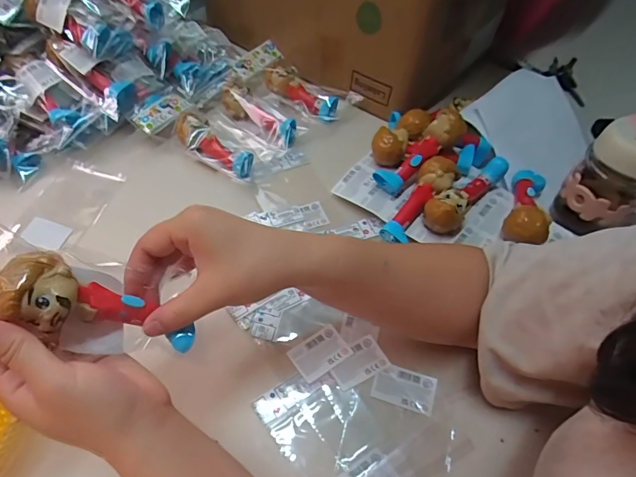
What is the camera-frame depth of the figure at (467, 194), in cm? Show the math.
Edge pixels: (498, 155), (433, 233)
True span across the view ≈ 12.3 cm
Span in the image = √((498 − 433)² + (233 − 155)²) = 102 px
Focal length ≈ 390 px
Distance from the camera = focal length × true span ÷ span in the image = 390 × 12.3 ÷ 102 = 47.0 cm
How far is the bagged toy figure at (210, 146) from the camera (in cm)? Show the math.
Edge pixels: (176, 124), (251, 174)
True span across the view ≈ 12.5 cm
Span in the image = √((251 − 176)² + (174 − 124)²) = 90 px
Distance from the camera = focal length × true span ÷ span in the image = 390 × 12.5 ÷ 90 = 54.2 cm
